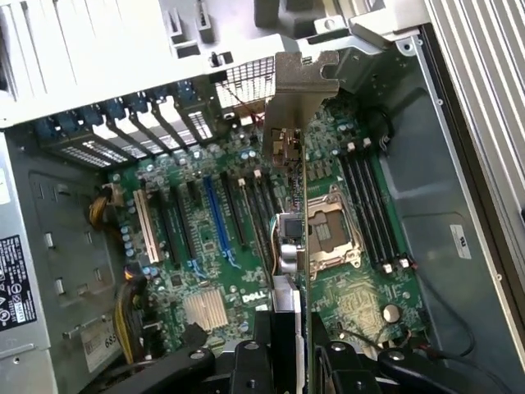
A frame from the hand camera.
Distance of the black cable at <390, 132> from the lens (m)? 0.351m.
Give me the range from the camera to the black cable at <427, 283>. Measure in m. 0.356m.
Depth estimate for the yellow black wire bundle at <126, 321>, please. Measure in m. 0.295m.
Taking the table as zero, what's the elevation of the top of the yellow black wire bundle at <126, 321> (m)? 0.108m.
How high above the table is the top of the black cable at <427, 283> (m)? 0.114m.
